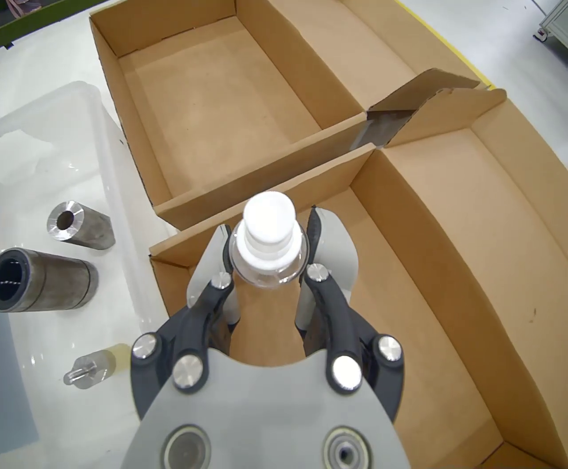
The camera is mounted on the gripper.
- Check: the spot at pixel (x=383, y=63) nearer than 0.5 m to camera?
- yes
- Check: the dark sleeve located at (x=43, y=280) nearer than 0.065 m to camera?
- no
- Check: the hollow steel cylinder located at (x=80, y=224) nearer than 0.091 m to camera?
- no
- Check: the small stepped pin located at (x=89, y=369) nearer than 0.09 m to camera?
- no
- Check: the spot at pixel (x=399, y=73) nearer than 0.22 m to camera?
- no
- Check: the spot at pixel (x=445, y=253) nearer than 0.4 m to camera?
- yes
